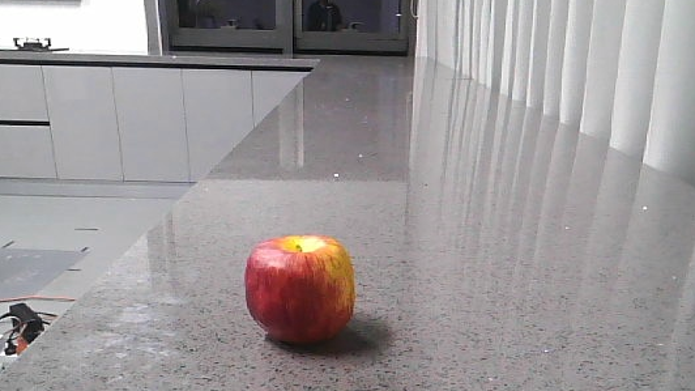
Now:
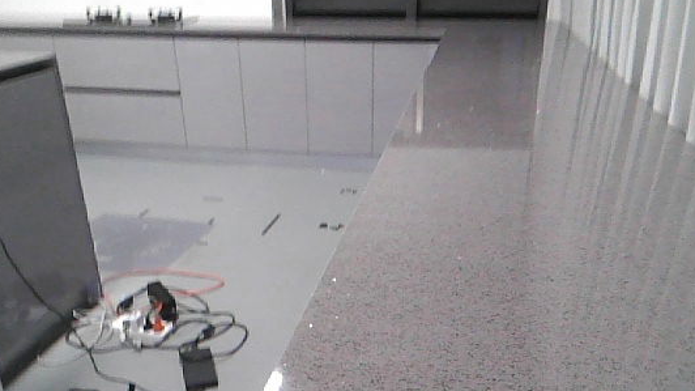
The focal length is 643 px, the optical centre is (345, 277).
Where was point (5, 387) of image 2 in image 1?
out of view
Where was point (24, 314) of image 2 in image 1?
out of view
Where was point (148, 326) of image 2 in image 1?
[10, 349]
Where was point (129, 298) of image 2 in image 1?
out of view
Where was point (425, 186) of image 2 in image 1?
[302, 138]
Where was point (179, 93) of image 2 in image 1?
[48, 123]
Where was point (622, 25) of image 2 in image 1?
[480, 38]
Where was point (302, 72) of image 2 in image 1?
[180, 101]
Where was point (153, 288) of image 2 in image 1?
[16, 309]
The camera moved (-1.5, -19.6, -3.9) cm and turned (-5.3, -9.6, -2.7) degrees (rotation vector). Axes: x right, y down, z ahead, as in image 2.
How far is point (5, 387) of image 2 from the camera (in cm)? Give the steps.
In image 1: out of view, so can't triangulate
Depth ≈ 207.1 cm
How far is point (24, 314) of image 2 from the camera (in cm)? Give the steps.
In image 1: out of view, so can't triangulate
Depth ≈ 216.3 cm
